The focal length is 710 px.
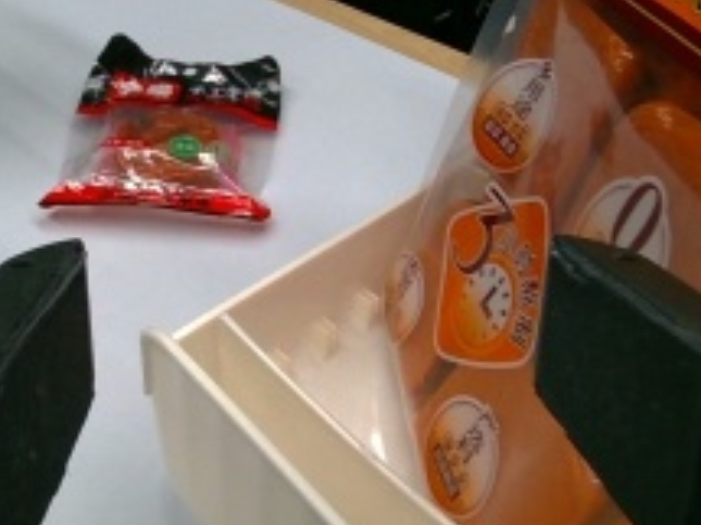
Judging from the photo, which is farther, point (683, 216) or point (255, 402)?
point (255, 402)

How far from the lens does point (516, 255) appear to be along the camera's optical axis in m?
0.213

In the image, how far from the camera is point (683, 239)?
0.155m

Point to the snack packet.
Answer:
(171, 145)

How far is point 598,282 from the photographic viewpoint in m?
0.091

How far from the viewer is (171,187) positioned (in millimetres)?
337

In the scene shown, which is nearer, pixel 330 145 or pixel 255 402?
pixel 255 402

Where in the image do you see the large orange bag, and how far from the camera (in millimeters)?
[624,220], 172 millimeters

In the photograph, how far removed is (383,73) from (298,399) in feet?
1.073

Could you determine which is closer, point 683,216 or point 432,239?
point 683,216

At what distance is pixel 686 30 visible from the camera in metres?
0.168

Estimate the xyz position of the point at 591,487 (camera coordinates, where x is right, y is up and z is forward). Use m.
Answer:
(0.056, -0.053, 0.179)

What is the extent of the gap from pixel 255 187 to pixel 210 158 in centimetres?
2.9

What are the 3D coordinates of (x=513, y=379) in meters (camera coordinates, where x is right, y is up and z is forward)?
(0.044, -0.032, 0.203)

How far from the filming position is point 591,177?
0.187 metres

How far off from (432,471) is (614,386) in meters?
0.149

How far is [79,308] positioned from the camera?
89 millimetres

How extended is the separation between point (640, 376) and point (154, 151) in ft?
0.992

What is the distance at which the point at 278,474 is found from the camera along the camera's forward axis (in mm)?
152
